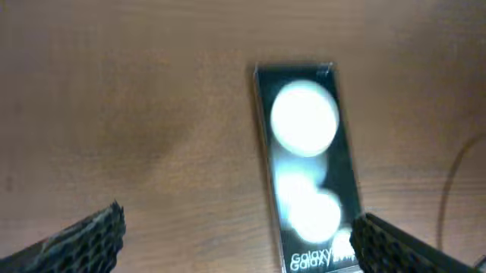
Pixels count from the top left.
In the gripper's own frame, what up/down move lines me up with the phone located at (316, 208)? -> down 5.8 centimeters
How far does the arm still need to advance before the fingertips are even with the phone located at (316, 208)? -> about 7.3 centimeters
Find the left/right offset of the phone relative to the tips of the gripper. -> right 5.6 centimeters
